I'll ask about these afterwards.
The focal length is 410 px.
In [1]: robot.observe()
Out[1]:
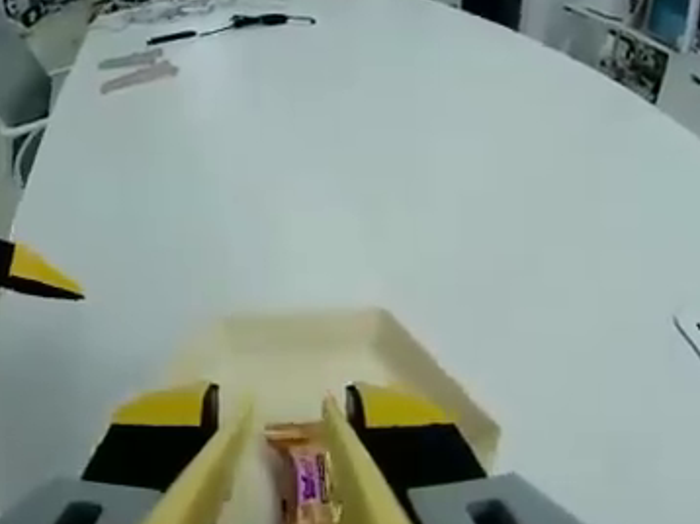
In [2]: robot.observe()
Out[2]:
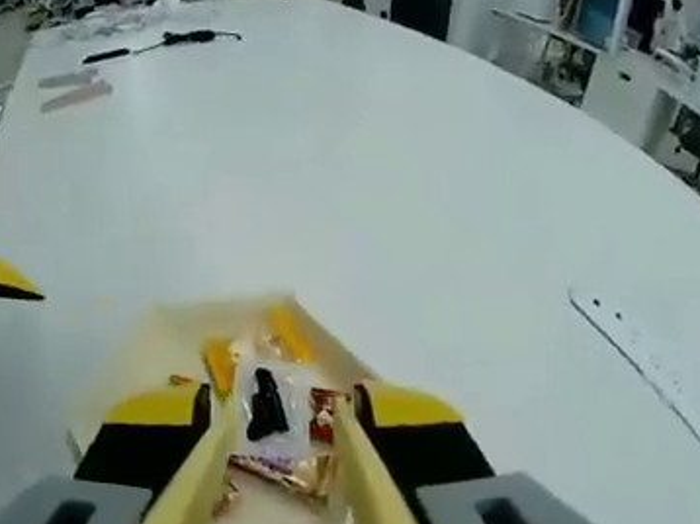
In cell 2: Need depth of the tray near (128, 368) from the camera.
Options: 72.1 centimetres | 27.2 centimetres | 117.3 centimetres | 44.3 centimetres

27.2 centimetres

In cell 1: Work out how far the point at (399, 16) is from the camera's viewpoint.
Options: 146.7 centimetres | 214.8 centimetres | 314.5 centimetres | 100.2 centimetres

100.2 centimetres

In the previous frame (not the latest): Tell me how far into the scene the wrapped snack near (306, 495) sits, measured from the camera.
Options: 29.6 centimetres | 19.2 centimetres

19.2 centimetres

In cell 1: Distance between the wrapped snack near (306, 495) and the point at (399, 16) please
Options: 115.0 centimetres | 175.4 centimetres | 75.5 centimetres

115.0 centimetres

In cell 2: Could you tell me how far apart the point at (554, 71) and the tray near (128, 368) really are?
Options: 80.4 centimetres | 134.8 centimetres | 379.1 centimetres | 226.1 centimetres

379.1 centimetres

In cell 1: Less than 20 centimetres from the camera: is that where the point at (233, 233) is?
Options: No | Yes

No

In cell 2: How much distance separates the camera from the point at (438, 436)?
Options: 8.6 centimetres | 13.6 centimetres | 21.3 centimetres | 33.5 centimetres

8.6 centimetres

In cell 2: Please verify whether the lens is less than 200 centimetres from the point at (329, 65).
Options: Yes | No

Yes

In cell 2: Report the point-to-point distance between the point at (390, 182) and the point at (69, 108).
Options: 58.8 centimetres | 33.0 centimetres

58.8 centimetres

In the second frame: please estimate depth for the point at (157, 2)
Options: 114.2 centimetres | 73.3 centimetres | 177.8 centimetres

114.2 centimetres

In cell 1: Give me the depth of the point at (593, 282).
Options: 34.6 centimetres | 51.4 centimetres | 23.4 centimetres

34.6 centimetres

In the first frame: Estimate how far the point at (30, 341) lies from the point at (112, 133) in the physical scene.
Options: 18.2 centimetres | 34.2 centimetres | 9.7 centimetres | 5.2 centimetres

34.2 centimetres

